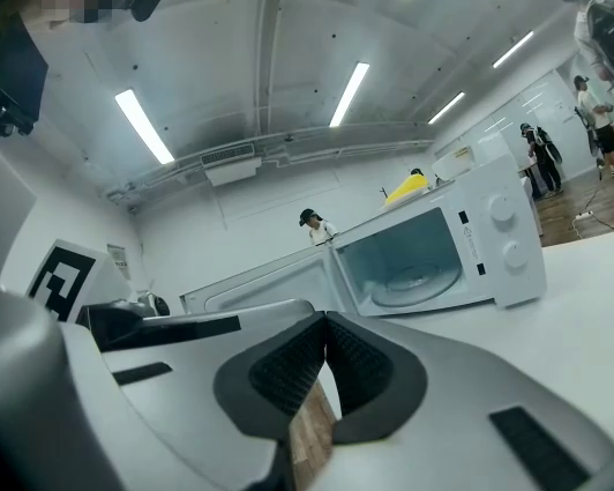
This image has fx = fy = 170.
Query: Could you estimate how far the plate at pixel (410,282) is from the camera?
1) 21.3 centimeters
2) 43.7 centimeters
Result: 2
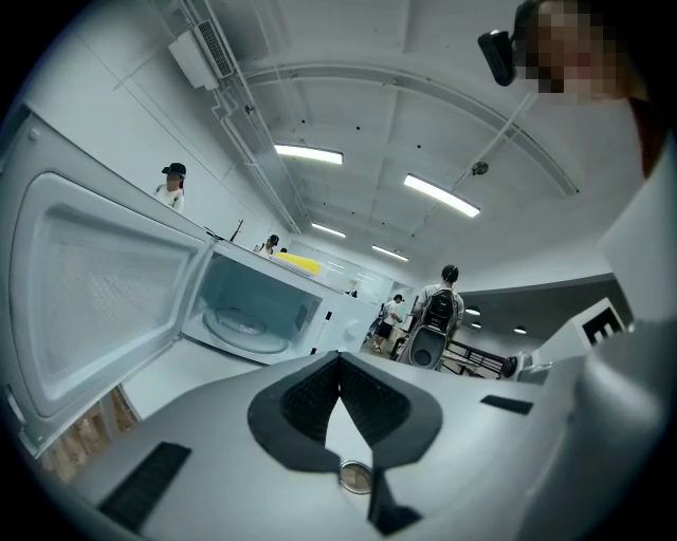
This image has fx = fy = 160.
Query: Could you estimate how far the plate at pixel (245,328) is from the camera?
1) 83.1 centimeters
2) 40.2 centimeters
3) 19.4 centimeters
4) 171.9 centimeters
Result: 2
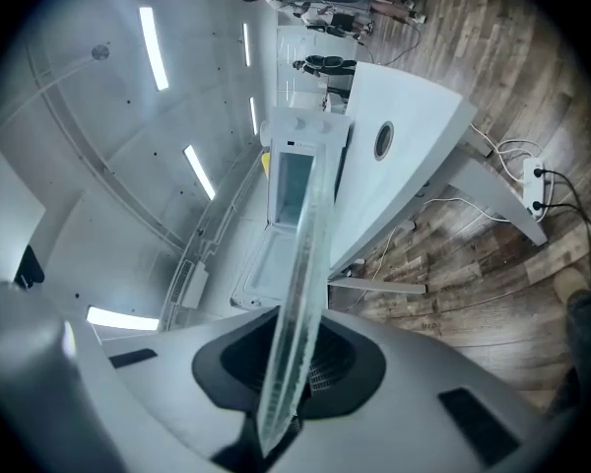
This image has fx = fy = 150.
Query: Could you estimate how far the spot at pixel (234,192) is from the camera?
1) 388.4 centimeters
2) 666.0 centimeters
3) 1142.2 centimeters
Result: 1
